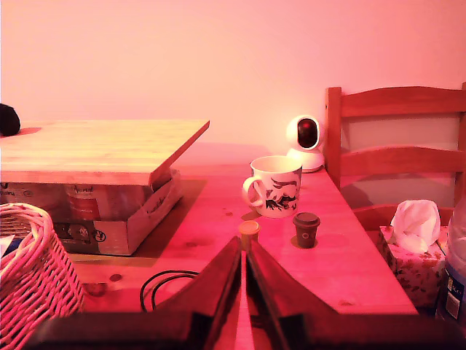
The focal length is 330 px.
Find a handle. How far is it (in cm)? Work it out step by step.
Position in the image: (259, 203)
Endpoints: (254, 176), (254, 205)
Size in the image = 205 - 176 = 29 px
Actual size: about 5.0 cm
Depth = focal length * actual size / size in the image = 330 * 5.0 / 29 = 56.9 cm
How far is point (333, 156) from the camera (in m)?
0.796
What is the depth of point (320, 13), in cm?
72.6
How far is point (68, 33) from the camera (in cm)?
73.3
